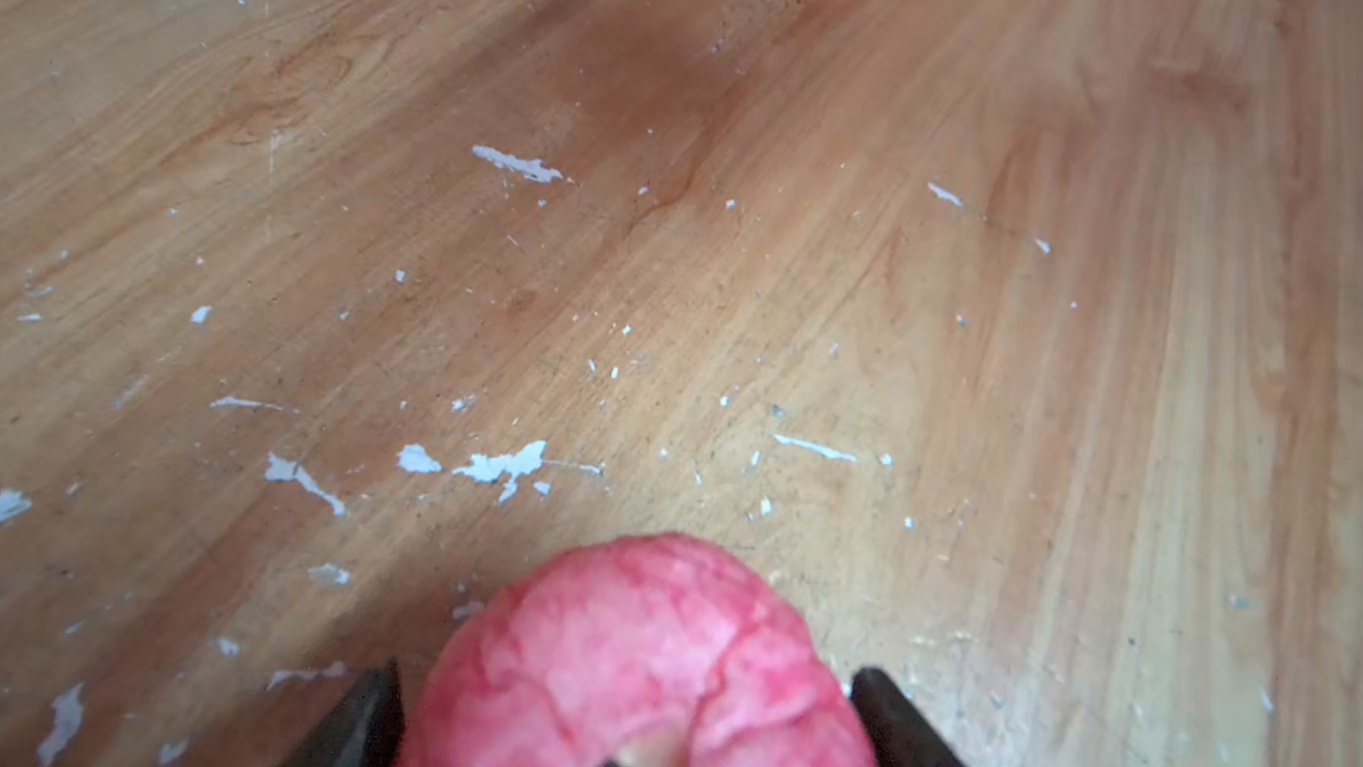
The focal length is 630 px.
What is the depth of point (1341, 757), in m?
0.14
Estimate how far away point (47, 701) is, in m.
0.11
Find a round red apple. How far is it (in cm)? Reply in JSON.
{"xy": [641, 656], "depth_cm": 6.5}
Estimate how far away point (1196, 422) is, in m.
0.17
